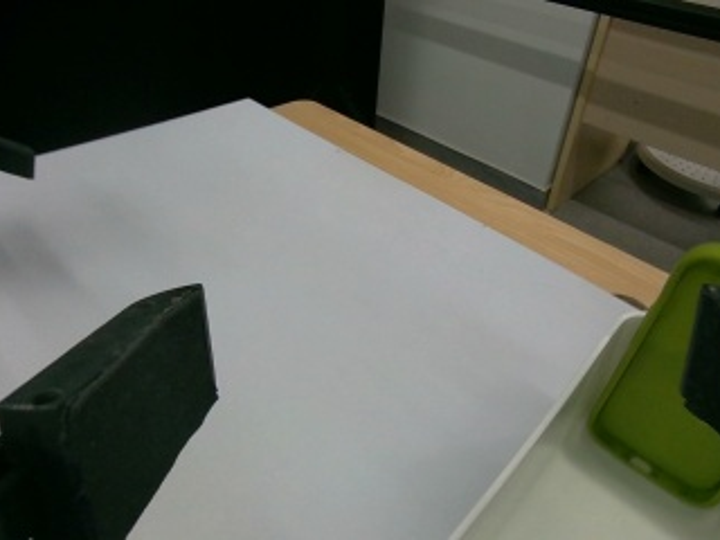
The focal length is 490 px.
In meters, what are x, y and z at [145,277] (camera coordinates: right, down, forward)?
(-0.171, 0.006, 0.407)

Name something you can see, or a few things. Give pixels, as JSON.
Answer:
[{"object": "case", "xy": [673, 394]}]

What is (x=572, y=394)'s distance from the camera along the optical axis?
219mm

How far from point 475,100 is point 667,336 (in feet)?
4.941

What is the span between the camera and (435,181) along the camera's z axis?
0.565 meters

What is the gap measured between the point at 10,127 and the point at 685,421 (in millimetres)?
1182

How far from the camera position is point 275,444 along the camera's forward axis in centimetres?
29.3

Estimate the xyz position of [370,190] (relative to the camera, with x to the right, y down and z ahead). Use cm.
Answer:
(1.2, -8.4, 51.5)

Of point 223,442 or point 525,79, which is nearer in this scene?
point 223,442

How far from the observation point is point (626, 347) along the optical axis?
0.248 m

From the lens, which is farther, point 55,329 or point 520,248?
point 520,248

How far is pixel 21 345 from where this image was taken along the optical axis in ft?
1.154

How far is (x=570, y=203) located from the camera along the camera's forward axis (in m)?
1.640

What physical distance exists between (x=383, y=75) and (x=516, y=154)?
0.605 meters

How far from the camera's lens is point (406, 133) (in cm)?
189.5

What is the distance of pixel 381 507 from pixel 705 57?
1.337 meters

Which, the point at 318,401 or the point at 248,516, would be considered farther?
the point at 318,401

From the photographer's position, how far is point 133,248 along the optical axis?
43.5 centimetres
